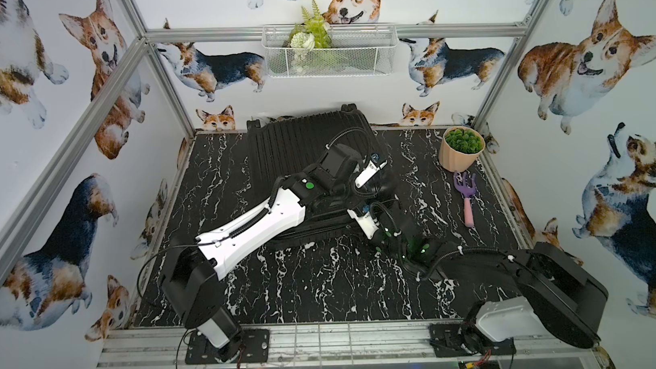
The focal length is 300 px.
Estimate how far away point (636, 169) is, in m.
0.657
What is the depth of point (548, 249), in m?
0.474
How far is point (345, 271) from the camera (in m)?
0.873
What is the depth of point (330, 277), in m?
0.862
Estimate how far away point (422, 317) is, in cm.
79.6
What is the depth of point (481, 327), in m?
0.634
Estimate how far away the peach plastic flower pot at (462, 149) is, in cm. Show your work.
True size ≈ 14.7 cm
Opposite edges: (439, 149), (484, 149)
Size in pixels = 484 - 439 = 45 px
Depth = focal length × true size / size in pixels = 300 × 14.7 / 45 = 98.0 cm
